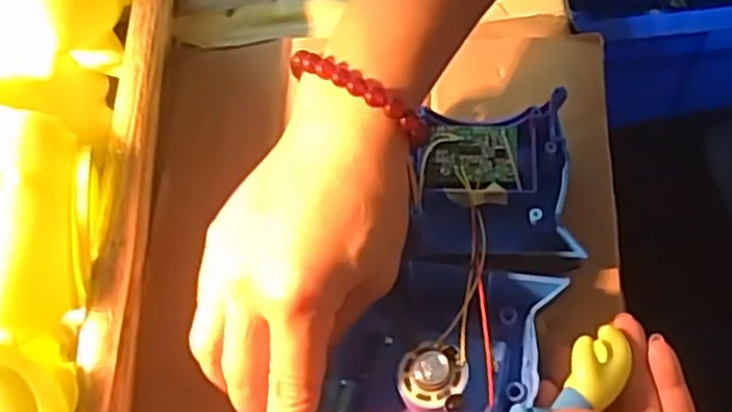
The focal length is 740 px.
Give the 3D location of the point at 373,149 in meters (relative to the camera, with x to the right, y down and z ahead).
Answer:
(0.004, -0.021, 0.271)

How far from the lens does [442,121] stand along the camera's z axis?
35.2cm

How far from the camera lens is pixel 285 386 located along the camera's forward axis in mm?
273

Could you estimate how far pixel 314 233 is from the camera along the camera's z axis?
264 millimetres

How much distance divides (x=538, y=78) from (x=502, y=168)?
0.065 metres

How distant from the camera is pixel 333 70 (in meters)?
0.276

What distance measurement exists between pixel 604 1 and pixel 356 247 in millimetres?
583

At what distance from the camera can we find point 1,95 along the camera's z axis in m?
0.337

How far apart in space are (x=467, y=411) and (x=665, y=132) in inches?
13.55

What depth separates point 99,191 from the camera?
31.3cm

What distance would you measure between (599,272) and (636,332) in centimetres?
3.9

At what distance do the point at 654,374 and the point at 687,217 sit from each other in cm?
25.7

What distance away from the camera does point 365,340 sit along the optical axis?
0.316m

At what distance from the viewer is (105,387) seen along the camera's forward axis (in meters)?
0.282

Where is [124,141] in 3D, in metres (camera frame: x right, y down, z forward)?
(-0.095, -0.027, 0.320)

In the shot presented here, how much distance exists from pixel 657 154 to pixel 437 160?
0.276m

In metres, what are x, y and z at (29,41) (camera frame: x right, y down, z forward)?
(-0.160, -0.081, 0.391)

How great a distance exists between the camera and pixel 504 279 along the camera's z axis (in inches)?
11.85
